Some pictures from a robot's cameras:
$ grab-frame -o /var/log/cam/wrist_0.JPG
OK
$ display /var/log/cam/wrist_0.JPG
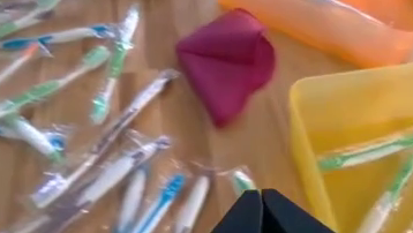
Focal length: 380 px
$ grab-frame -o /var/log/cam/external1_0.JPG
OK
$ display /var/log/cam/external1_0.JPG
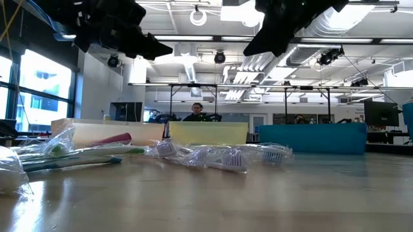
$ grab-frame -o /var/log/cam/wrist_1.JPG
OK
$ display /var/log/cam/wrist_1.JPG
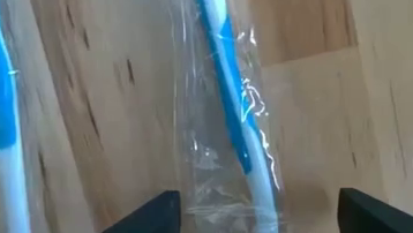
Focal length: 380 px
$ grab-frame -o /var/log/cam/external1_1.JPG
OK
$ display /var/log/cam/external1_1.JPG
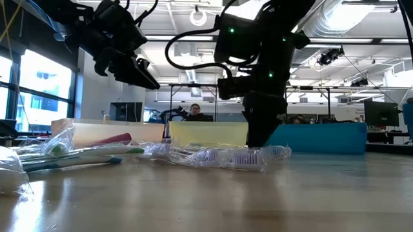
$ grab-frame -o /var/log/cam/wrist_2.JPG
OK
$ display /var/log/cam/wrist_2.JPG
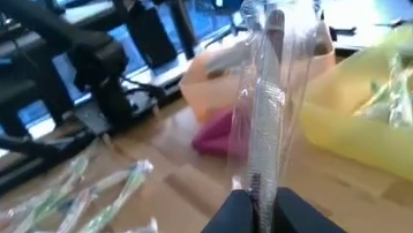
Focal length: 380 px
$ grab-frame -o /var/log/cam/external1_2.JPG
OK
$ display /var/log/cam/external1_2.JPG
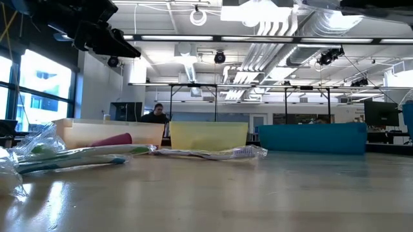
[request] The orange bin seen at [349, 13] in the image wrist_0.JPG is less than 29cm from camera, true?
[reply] No
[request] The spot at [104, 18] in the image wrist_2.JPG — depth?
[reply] The spot at [104, 18] in the image wrist_2.JPG appears at a camera distance of 119.5cm.
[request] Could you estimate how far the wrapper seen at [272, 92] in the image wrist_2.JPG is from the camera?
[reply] Relative to the camera, the wrapper seen at [272, 92] in the image wrist_2.JPG sits at a depth of 12.2cm.
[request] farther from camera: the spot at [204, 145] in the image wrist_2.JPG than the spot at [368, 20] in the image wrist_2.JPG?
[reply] No
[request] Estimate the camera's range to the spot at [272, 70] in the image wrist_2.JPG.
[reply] The distance from the camera to the spot at [272, 70] in the image wrist_2.JPG comes out to 12.6cm.
